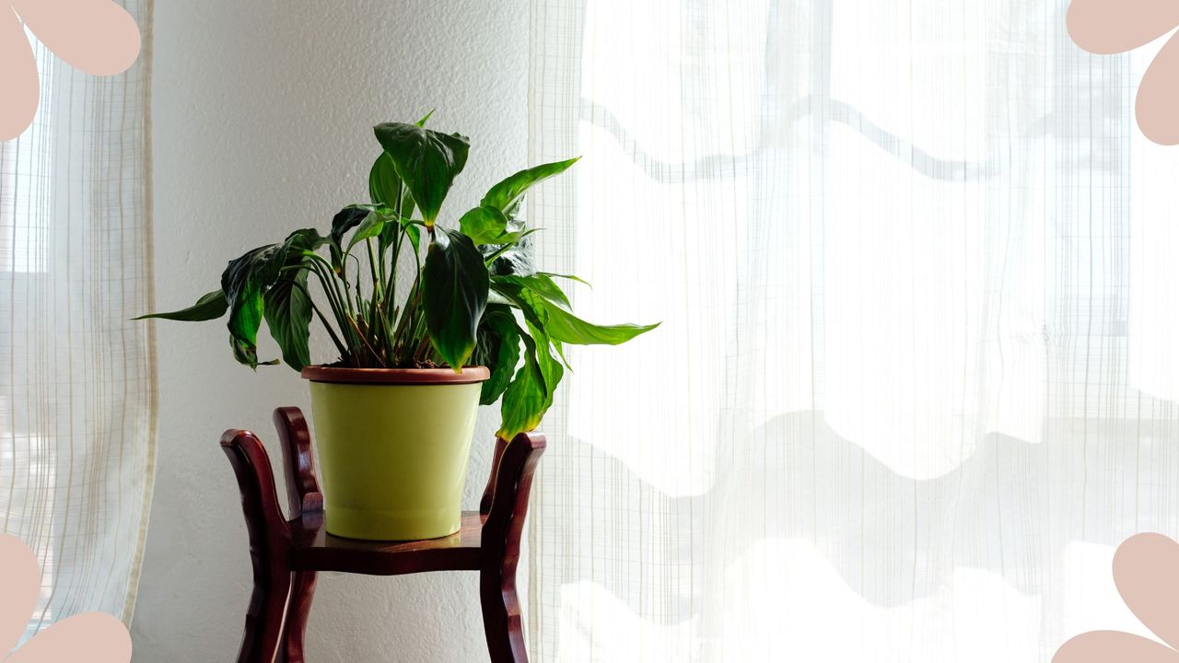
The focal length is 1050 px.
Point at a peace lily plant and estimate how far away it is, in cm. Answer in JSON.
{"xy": [408, 328], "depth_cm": 117.1}
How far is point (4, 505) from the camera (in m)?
1.415
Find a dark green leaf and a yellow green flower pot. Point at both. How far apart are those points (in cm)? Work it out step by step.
Dark green leaf: at (454, 295), depth ~ 98.8 cm
Yellow green flower pot: at (392, 448), depth ~ 111.7 cm
Difference in the image plane ~ 17.9 cm
Depth difference = 111.7 - 98.8 = 12.9 cm
Straight-line distance = sqrt(difference in the image plane**2 + depth difference**2) = sqrt(17.9**2 + 12.9**2) = 22.1 cm
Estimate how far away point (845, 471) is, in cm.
145.1
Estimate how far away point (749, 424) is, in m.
1.461
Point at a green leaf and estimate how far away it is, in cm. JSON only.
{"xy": [566, 319], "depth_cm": 116.6}
